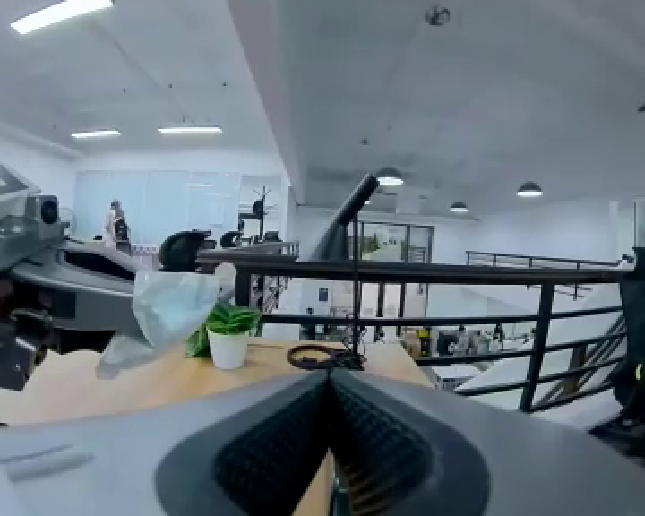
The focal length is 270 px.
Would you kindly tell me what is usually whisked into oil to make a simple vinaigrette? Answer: Vinegar
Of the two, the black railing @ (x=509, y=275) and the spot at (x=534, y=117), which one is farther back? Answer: the spot at (x=534, y=117)
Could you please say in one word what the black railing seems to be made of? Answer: Metal
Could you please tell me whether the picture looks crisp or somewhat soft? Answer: Somewhat soft
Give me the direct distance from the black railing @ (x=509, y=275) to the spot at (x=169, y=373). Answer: 132 centimetres
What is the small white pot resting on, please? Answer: A wooden tabletop
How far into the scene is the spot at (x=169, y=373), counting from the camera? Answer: 59 centimetres
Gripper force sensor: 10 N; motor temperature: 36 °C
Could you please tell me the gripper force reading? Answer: 10 N
